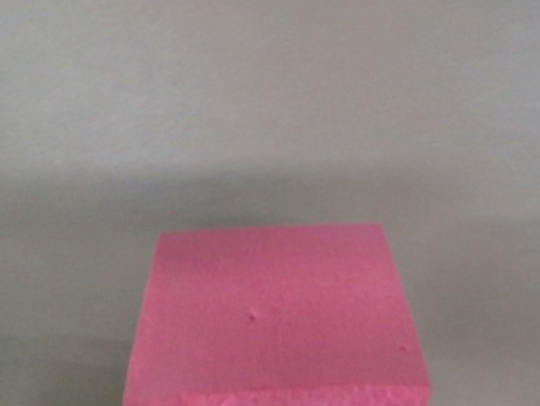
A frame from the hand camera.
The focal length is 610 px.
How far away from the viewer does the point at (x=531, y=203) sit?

Depth: 25.2 cm.

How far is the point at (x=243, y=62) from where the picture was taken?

Depth: 28.1 cm.

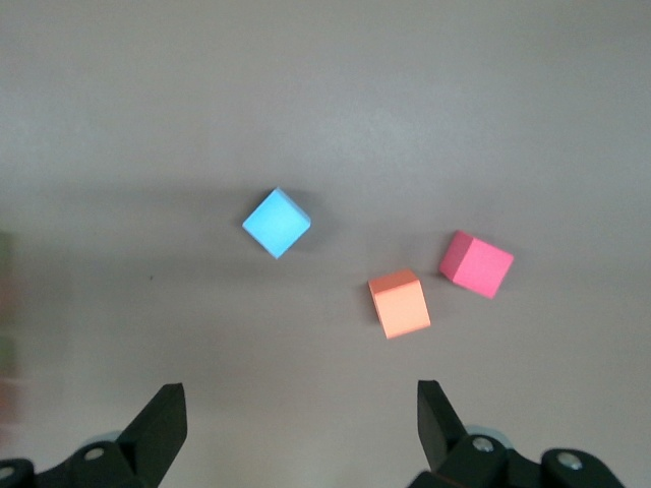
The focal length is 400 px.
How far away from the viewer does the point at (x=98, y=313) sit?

Depth: 54.7 cm.

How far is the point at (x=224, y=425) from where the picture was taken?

Depth: 59.1 cm.

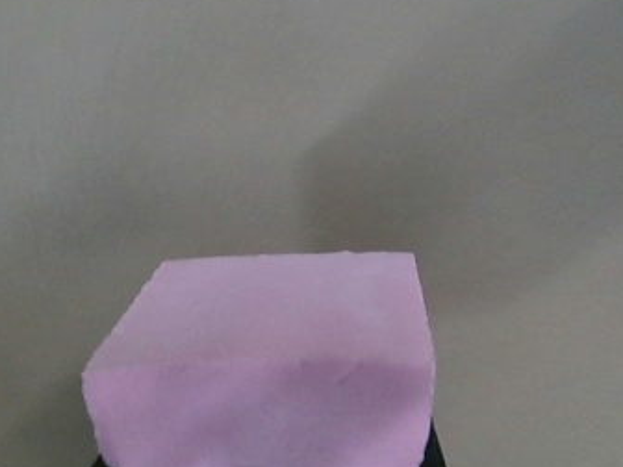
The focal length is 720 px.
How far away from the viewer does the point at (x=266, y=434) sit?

Depth: 12.6 cm.

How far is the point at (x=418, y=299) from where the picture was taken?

Depth: 15.0 cm.

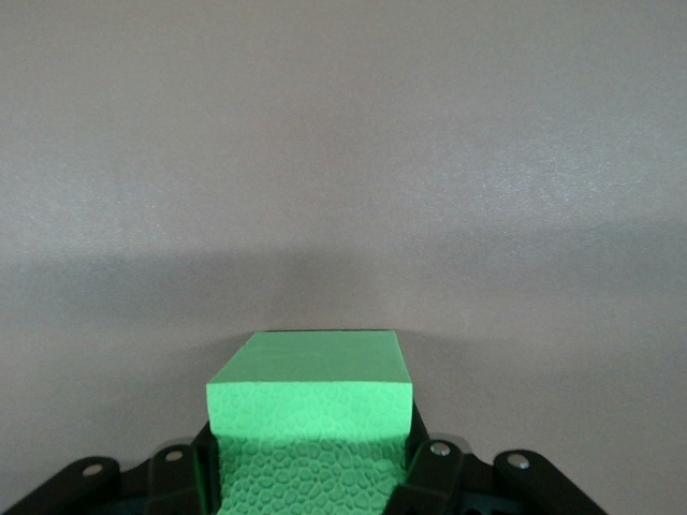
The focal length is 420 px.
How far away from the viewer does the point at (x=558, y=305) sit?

Depth: 18.0 cm.

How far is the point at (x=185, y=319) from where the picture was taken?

Depth: 18.3 cm.

